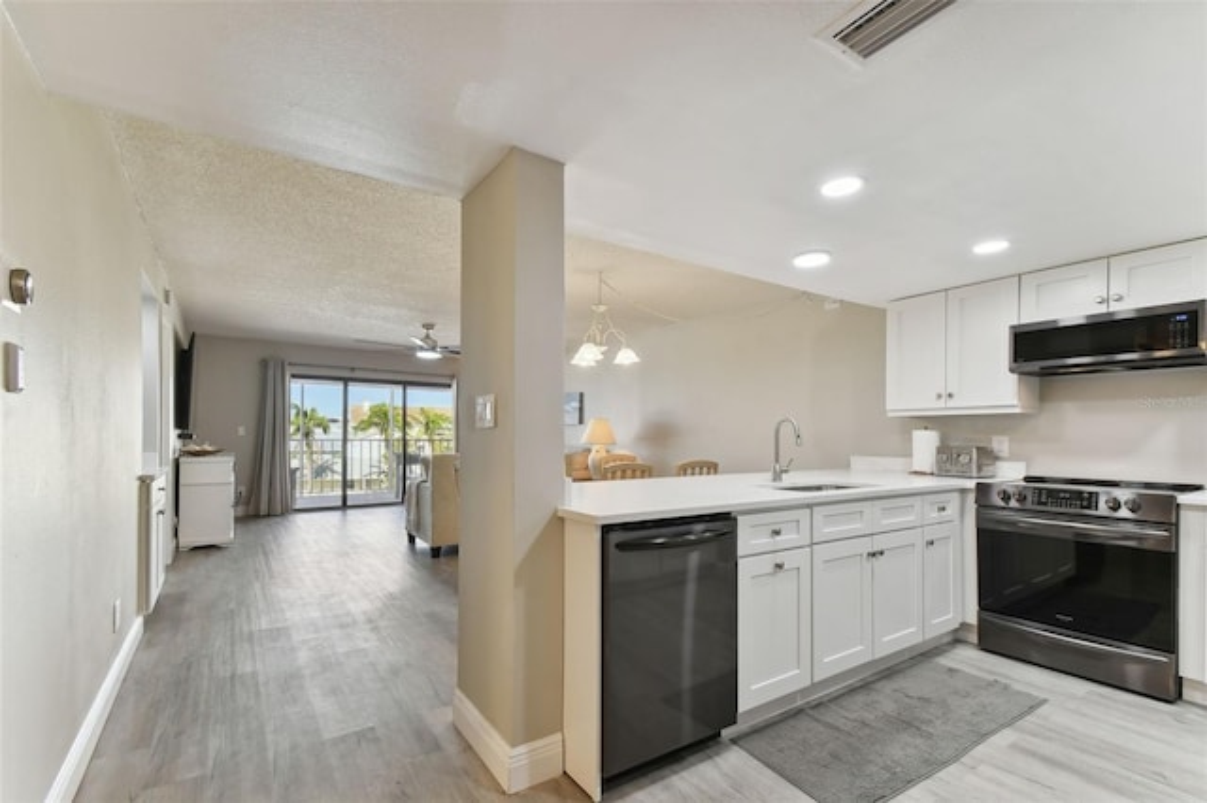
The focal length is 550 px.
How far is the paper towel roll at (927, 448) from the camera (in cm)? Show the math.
Endpoints: (926, 428), (926, 474)
Physical size ≈ 30.6 cm
Size in the image = 474 - 428 = 46 px
Depth = focal length * physical size / size in the image = 550 * 30.6 / 46 = 365.9 cm
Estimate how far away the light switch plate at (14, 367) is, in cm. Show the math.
Endpoints: (13, 342), (13, 393)
Physical size ≈ 12.6 cm
Size in the image = 393 - 342 = 51 px
Depth = focal length * physical size / size in the image = 550 * 12.6 / 51 = 135.9 cm
